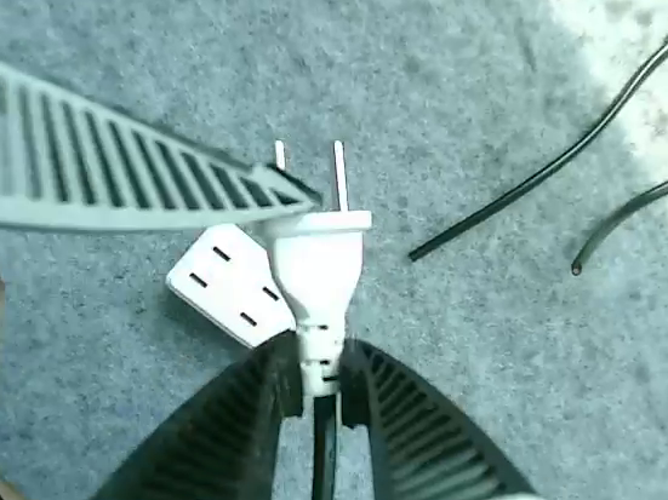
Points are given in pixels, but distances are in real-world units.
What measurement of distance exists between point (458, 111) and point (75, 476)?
202 mm

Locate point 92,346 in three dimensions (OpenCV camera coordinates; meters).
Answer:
(-0.090, 0.036, 0.211)

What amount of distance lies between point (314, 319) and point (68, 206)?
60 mm

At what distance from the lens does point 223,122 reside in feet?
0.673

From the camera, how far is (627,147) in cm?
20.9

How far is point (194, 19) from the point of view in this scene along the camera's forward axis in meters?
0.202

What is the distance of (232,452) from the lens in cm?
9.1

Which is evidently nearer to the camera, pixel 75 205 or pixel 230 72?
pixel 75 205

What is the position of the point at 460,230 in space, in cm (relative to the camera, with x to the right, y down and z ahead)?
(4.8, -0.7, 20.6)

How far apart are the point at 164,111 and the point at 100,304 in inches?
2.97

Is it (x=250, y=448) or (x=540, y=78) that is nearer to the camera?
(x=250, y=448)

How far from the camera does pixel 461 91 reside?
0.206 m

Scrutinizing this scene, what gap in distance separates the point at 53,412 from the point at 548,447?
19.4 centimetres

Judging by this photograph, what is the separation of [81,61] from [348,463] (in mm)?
181

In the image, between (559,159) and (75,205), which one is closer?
(75,205)

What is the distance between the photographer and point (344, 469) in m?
0.217

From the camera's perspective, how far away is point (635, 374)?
217 mm

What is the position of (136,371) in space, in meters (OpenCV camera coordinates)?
(-0.075, 0.046, 0.213)

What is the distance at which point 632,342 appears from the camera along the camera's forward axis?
21.6cm

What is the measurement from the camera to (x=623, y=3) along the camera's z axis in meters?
0.205

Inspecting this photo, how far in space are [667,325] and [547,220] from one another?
0.219ft
